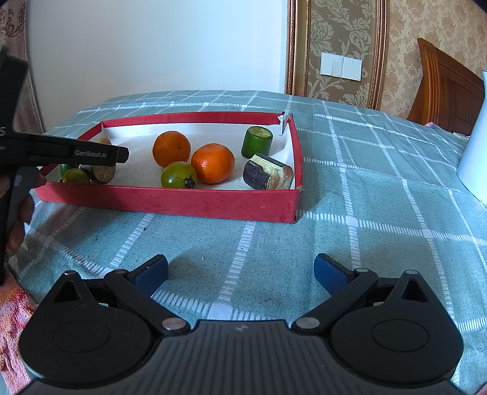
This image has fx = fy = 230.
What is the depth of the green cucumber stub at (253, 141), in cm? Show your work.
Real size ≈ 3.2 cm
Edges: (243, 139), (270, 146)
Size in pixels = √((270 - 243)² + (146 - 139)²) = 28 px
Depth = focal length × real size / size in pixels = 230 × 3.2 / 28 = 26.3 cm
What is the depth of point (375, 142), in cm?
33.5
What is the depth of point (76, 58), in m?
0.664
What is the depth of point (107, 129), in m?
0.337
